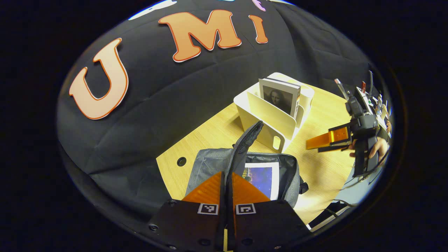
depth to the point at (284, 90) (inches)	13
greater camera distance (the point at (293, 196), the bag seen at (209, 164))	bag seen at (209, 164)
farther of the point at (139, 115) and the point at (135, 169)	point at (135, 169)
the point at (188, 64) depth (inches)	15
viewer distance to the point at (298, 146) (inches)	15
